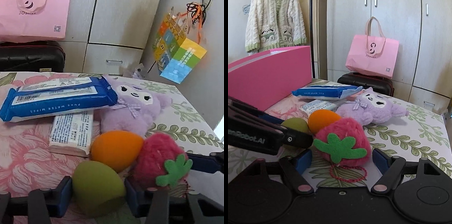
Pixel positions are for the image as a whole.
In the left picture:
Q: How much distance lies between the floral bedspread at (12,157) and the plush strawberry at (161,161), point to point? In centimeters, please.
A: 14.0
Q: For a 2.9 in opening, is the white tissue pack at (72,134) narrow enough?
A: yes
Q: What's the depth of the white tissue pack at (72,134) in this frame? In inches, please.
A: 7.2
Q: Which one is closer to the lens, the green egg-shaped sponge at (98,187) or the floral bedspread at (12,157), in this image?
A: green egg-shaped sponge
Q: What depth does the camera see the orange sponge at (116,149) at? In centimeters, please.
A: 16.8
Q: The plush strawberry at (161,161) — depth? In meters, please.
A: 0.161
